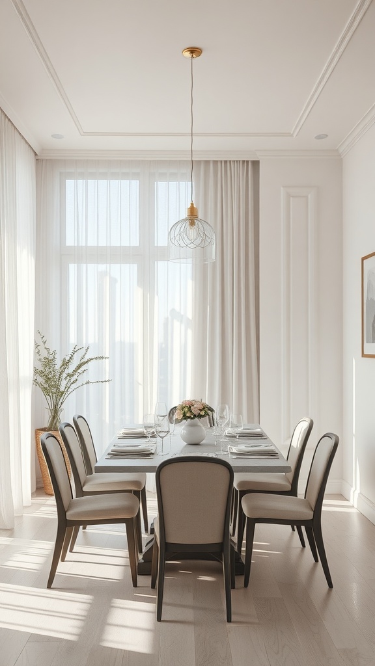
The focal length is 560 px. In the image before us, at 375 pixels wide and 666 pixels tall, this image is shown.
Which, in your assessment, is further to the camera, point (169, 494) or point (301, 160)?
point (301, 160)

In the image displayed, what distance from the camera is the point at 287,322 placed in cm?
523

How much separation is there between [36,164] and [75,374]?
2.06 meters

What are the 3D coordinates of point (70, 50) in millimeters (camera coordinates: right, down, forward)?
(-721, -1745, 3432)

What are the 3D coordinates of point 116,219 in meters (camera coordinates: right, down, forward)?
(-0.69, -1.10, 5.41)

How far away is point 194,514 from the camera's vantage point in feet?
9.05

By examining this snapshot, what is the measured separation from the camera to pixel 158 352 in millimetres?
5367

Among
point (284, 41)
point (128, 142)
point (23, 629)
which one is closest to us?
point (23, 629)

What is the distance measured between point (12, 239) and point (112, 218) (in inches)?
47.9

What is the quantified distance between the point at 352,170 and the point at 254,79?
1.55 metres

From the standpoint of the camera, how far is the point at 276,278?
206 inches

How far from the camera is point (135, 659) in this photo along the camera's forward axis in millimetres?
2438

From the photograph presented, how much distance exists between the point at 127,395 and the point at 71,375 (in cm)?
60

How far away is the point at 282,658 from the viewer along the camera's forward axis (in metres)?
2.43

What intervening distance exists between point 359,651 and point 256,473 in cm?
161

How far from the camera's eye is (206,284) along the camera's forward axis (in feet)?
17.6

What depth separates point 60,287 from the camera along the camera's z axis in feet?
17.7

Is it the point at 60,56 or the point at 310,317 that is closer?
the point at 60,56

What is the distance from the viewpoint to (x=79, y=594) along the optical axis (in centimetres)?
306

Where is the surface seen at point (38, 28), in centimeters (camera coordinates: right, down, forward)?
(-85, -174, 317)

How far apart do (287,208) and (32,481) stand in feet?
11.4

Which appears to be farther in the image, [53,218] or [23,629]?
[53,218]

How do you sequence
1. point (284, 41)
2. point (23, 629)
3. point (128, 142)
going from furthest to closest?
point (128, 142)
point (284, 41)
point (23, 629)
